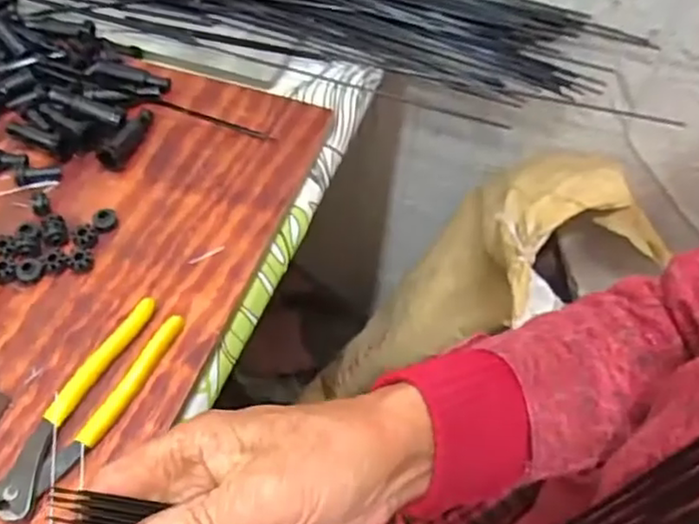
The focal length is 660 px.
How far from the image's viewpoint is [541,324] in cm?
35.5

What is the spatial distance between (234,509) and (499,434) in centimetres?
13.8

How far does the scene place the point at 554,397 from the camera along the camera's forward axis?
32.4cm

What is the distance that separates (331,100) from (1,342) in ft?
1.220

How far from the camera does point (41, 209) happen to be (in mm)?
497

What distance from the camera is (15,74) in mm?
581

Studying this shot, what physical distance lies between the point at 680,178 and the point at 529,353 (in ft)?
1.894

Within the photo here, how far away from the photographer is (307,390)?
118.3 cm

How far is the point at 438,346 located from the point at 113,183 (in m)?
0.422

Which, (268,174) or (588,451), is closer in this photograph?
(588,451)

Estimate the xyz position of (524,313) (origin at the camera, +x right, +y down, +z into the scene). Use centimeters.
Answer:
(15.1, 4.6, 60.6)

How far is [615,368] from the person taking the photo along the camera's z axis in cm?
34.3

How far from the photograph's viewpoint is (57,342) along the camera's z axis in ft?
1.456

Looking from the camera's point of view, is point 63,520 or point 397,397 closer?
point 63,520

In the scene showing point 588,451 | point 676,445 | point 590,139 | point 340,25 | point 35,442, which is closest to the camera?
point 676,445

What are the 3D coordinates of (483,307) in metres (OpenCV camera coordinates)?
(0.136, 0.047, 0.708)

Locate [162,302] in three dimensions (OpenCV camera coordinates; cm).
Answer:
(-13.7, 3.0, 46.8)

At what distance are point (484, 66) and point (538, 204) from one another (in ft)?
0.468

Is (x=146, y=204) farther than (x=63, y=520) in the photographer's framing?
Yes

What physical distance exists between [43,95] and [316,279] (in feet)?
2.367

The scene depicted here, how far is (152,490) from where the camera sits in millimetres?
253

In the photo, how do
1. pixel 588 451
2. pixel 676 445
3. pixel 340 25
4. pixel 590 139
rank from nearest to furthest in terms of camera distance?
1. pixel 676 445
2. pixel 588 451
3. pixel 340 25
4. pixel 590 139

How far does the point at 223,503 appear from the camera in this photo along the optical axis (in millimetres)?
238
